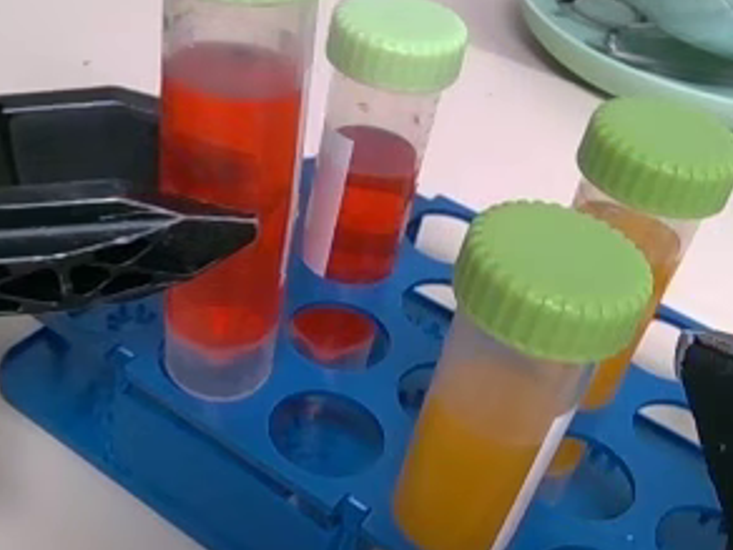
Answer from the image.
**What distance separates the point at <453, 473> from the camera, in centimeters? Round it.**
The distance from the camera to the point at <453, 473> is 20 centimeters.

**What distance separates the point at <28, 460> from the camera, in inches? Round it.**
In camera coordinates, the point at <28, 460> has a depth of 10 inches.

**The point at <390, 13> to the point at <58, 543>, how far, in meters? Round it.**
As the crow flies, the point at <390, 13> to the point at <58, 543> is 0.16 meters.

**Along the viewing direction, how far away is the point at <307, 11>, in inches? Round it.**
The distance between the lens and the point at <307, 11> is 7 inches.

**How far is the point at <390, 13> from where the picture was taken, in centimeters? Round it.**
In camera coordinates, the point at <390, 13> has a depth of 25 centimeters.

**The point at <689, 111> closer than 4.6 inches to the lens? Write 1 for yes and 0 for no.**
0

